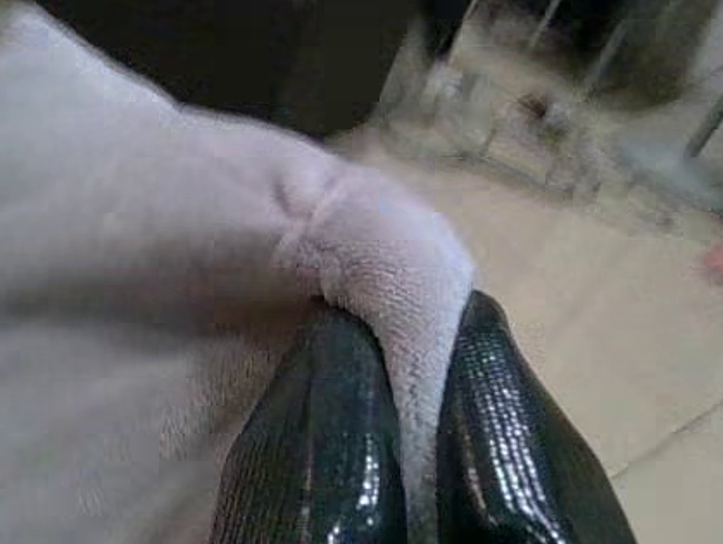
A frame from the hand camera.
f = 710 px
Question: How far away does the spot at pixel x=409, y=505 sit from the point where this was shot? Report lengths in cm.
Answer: 6.5 cm, roughly.

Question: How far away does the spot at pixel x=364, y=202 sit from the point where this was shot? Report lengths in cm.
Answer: 8.6 cm, roughly.

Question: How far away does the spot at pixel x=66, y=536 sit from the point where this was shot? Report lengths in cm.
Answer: 10.7 cm, roughly.

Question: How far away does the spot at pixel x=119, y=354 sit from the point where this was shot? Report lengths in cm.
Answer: 11.4 cm, roughly.

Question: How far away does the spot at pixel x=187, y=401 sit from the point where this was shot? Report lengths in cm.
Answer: 10.5 cm, roughly.

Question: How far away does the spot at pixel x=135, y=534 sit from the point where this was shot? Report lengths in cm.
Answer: 10.1 cm, roughly.

